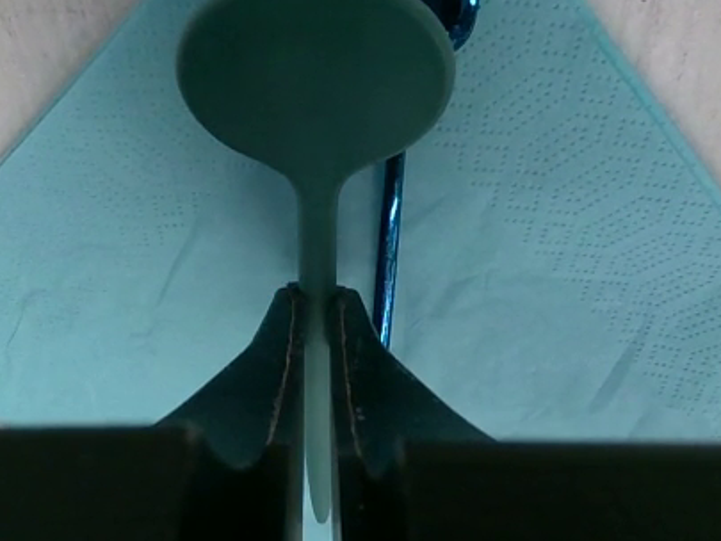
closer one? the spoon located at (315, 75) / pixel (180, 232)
the spoon located at (315, 75)
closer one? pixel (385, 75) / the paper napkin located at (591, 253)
pixel (385, 75)
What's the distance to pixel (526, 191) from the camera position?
about 14 cm
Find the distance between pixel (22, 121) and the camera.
about 14 cm
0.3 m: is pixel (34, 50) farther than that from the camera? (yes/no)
no
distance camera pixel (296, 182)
about 12 cm
